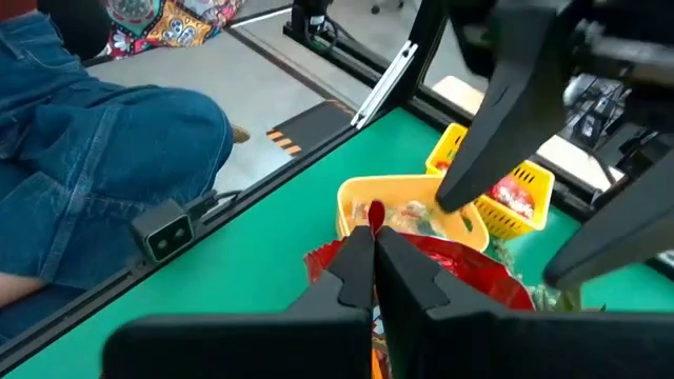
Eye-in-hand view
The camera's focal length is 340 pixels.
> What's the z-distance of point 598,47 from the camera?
~0.122 m
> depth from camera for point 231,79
~1.926 m
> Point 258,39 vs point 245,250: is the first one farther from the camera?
yep
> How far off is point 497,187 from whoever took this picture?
~0.420 m
